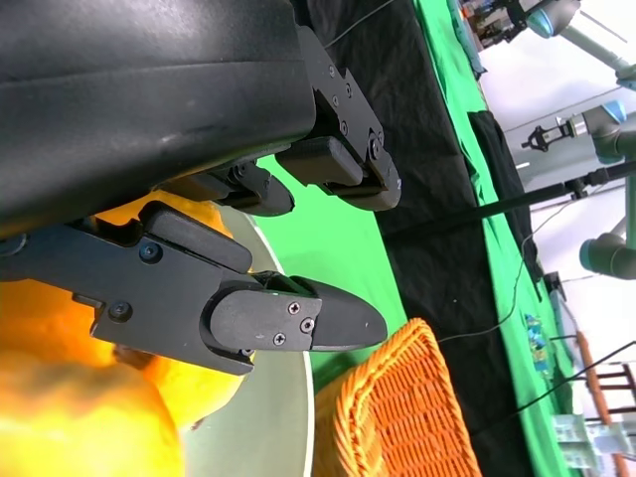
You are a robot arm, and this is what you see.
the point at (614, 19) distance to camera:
53.3 inches
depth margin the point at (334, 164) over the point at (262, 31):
1.4 inches
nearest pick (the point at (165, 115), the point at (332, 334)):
The point at (165, 115)
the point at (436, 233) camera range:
31.6 inches
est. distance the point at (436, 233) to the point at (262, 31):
30.0 inches
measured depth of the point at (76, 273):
3.0 inches
